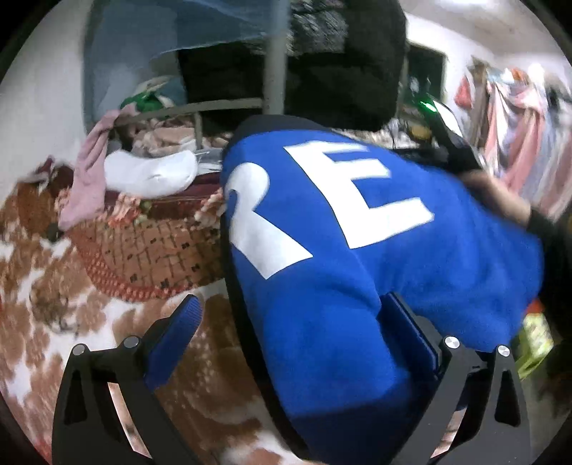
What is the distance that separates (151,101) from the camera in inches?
22.91

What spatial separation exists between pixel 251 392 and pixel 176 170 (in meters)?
0.425

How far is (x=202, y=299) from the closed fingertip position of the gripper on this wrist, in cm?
16.2

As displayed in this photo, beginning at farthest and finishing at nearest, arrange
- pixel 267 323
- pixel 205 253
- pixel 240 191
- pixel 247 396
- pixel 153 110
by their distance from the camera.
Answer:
1. pixel 153 110
2. pixel 205 253
3. pixel 247 396
4. pixel 240 191
5. pixel 267 323

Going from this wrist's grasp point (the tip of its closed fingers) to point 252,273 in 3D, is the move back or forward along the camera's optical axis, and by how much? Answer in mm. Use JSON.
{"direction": "back", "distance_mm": 27}

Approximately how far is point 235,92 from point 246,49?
0.412ft

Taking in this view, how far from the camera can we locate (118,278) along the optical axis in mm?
261

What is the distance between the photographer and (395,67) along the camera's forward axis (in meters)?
0.380

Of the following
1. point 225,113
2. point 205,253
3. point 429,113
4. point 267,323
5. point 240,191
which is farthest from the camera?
point 225,113

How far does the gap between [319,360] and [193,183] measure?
44.9 centimetres

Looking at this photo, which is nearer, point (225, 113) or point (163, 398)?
point (163, 398)

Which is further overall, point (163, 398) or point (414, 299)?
point (163, 398)

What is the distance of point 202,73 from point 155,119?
0.707ft

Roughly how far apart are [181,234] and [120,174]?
342 mm

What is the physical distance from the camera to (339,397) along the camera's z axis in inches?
2.44

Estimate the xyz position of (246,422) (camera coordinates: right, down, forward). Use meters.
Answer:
(-0.038, 0.164, 0.139)

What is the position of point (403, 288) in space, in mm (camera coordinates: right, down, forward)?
(61, 28, 105)

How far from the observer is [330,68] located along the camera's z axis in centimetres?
41.4

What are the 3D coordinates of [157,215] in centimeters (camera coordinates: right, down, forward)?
(-26.3, -4.1, 38.0)

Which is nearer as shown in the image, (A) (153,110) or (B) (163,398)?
(B) (163,398)

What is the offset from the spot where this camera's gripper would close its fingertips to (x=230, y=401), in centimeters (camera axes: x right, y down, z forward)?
(-5.5, 11.8, 2.4)

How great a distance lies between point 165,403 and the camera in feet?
0.457

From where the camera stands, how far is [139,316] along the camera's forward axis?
8.50 inches

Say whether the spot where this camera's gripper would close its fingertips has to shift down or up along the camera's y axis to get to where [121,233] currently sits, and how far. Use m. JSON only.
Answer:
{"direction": "up", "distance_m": 0.041}

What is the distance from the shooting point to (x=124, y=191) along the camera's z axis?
1.363 feet

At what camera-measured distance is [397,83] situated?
1.344ft

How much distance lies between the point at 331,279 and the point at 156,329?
0.078 m
